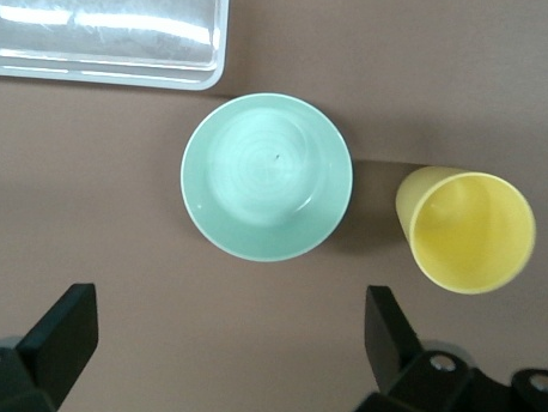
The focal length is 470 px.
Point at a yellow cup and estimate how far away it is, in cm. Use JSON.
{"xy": [467, 222], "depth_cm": 35.3}
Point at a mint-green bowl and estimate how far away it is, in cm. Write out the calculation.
Pixel: (268, 162)
Edge pixels: (181, 177), (352, 177)
Span in the image = 352 − 181 = 171 px
True span ≈ 12.2 cm
Distance = focal length × true span ÷ span in the image = 470 × 12.2 ÷ 171 = 33.5 cm
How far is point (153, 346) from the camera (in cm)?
38.4
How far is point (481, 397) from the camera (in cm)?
10.0
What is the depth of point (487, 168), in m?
0.363
